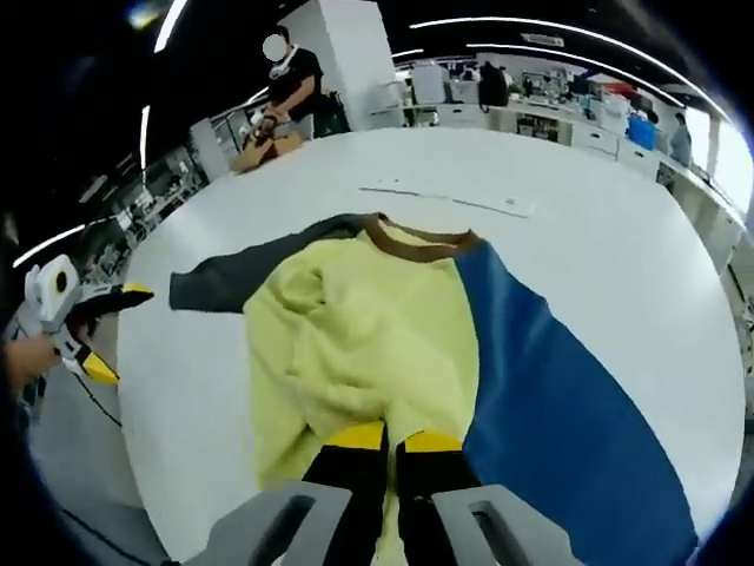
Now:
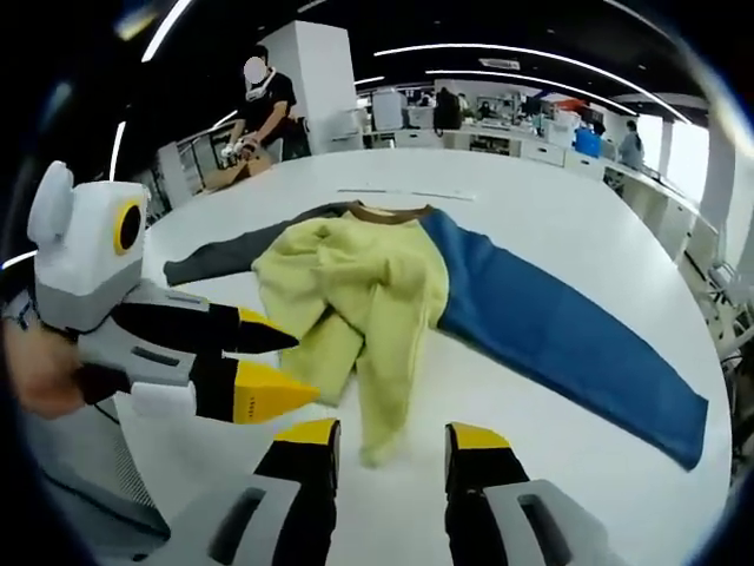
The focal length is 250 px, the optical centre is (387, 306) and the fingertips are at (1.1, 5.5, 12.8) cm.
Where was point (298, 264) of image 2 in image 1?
[291, 327]
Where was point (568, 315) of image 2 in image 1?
[620, 456]
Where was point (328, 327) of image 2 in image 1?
[312, 447]
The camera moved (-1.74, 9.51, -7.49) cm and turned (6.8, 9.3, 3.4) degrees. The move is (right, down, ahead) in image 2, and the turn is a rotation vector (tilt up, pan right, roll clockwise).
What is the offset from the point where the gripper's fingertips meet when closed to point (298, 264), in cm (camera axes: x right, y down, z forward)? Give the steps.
Match in image 1: (291, 327)
Lens distortion: small
With the camera's turn undone = (291, 327) rotated by (-6.8, -9.3, -3.4) degrees = (241, 368)
Parallax in y = 368 - 264 = 104 px
Pixels from centre = 368 - 306 = 62 px
Depth = (focal length * move down - pixels from centre * move ahead) / parallax = (250 * 9.51 - 62 * (-7.49)) / 104 = (2377.5 - (-464.38)) / 104 = 2841.88 / 104 = 27.3 cm
Right of the camera ≈ -10.3 cm
Down from the camera ≈ -4.9 cm
From the fingertips = (right, down, depth) - fingertips = (-10.3, -4.9, 27.3) - (1.1, 5.5, 12.8) = (-11.4, -10.4, 14.5) cm
Between the fingers? no
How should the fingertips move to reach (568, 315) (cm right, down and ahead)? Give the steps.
Match in image 1: (620, 456)
Lens distortion: too large to triangulate
Depth by eye ≈ 18.4 cm
Right of the camera ≈ 16.4 cm
Down from the camera ≈ 0.8 cm
From the fingertips = (right, down, depth) - fingertips = (16.4, 0.8, 18.4) - (1.1, 5.5, 12.8) = (15.3, -4.7, 5.6) cm
Between the fingers? no
